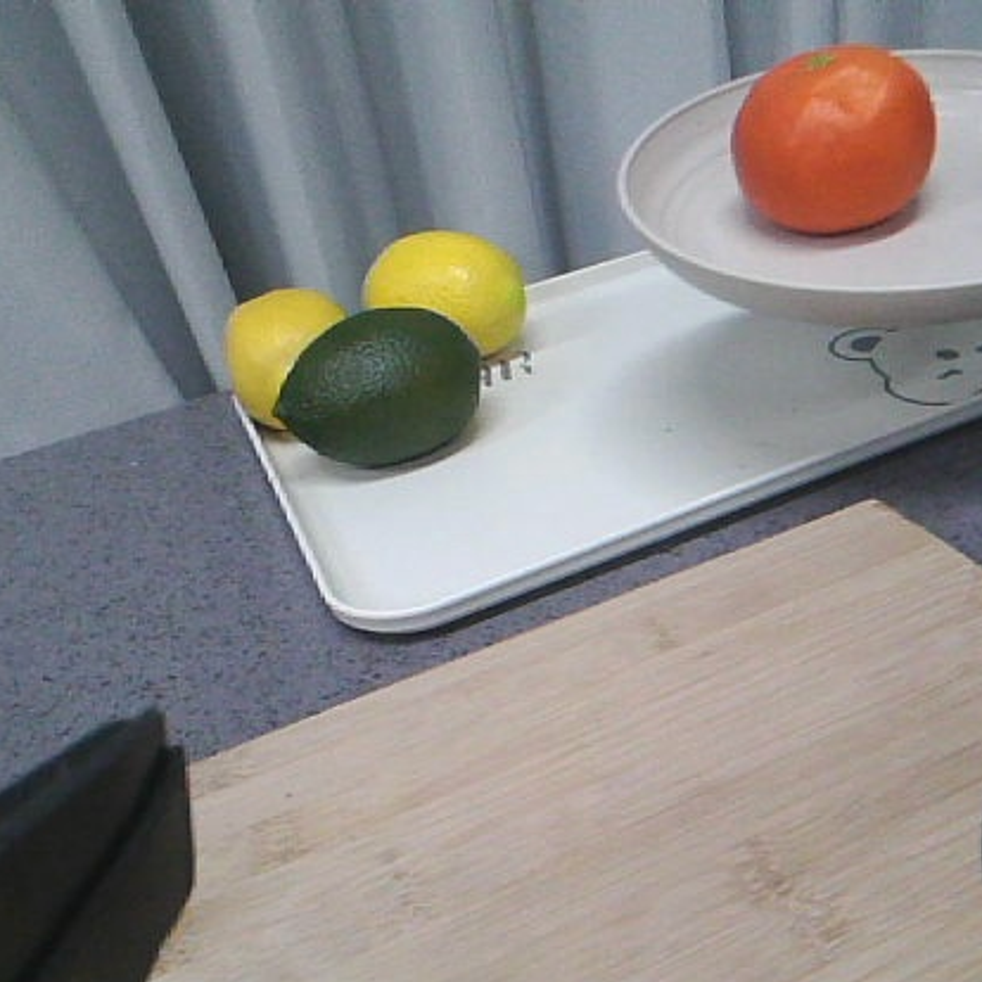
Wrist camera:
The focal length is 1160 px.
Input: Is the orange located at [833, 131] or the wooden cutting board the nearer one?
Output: wooden cutting board
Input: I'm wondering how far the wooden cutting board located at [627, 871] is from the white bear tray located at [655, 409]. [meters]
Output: 0.271
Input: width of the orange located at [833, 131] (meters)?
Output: 0.070
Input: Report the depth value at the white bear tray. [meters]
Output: 0.512
